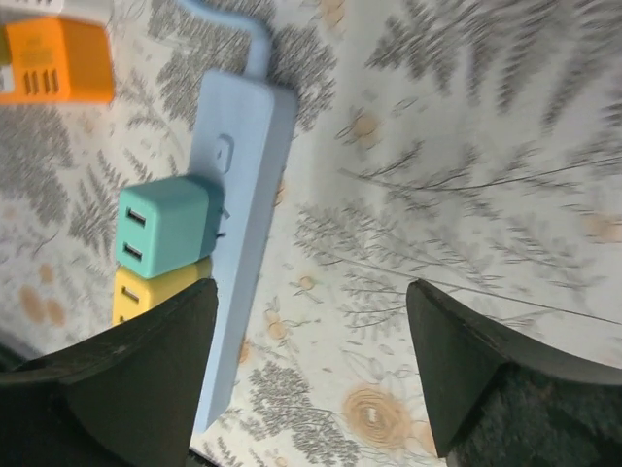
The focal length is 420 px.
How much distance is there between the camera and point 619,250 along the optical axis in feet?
0.535

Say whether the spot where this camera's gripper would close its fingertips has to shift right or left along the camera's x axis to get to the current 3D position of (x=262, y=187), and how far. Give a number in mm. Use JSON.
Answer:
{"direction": "left", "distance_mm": 25}

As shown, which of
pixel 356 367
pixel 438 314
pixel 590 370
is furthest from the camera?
pixel 356 367

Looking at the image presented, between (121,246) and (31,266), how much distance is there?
263 millimetres

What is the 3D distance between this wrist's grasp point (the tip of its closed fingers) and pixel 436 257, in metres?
0.079

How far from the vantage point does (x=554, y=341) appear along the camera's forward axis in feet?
0.600

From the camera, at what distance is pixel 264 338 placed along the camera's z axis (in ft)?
0.877

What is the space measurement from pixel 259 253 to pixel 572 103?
168mm

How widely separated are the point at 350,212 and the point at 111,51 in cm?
19.3

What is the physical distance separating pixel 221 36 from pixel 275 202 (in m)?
0.095

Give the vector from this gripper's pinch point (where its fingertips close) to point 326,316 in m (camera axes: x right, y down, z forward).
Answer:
(0.008, 0.028, 0.091)

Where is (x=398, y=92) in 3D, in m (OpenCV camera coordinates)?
(0.040, -0.064, 0.190)

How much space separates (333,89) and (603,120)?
0.113m

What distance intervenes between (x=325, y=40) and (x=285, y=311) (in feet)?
0.495

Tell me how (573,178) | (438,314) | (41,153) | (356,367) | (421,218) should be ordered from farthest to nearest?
(41,153), (356,367), (421,218), (573,178), (438,314)

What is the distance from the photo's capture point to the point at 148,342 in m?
0.090

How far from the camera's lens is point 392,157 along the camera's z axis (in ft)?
0.652

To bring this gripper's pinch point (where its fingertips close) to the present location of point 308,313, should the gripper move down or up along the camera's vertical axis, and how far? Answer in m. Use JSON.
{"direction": "down", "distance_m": 0.027}

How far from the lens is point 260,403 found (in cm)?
28.4

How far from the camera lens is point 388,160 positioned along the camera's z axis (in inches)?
7.88

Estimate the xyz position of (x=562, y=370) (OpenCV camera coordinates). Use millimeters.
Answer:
(43, 23, 70)

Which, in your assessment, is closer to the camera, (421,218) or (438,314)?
(438,314)

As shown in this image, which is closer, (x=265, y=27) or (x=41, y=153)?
(x=265, y=27)

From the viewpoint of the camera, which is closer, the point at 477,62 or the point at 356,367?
the point at 477,62

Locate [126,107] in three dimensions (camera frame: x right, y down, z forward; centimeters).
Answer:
(-12.2, -8.3, 27.8)

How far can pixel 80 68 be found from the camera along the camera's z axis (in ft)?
0.846

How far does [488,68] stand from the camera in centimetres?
17.1
